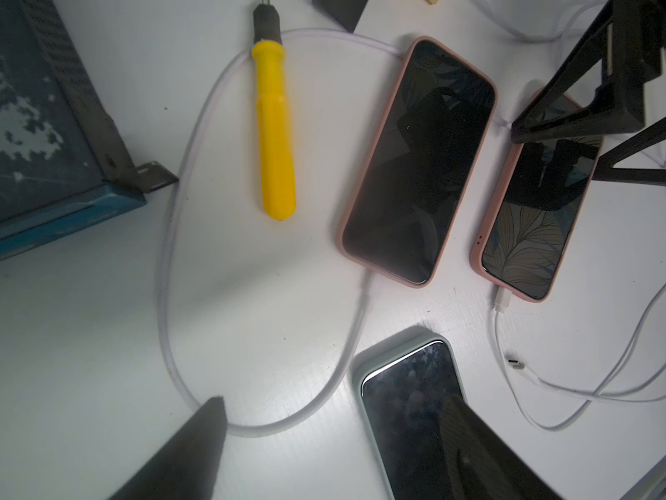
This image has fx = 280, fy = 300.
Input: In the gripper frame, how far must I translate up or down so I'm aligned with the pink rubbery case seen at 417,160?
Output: Up: 52 millimetres.
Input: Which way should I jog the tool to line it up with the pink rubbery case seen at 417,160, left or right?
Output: Right.
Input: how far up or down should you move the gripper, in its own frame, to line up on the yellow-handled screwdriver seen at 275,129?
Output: Up: 72 millimetres.
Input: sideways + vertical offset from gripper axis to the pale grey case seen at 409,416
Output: Right: 52 millimetres; down: 92 millimetres.
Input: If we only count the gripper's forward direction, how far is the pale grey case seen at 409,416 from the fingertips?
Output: 58 millimetres.
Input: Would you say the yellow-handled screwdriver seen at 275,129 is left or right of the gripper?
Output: Left.
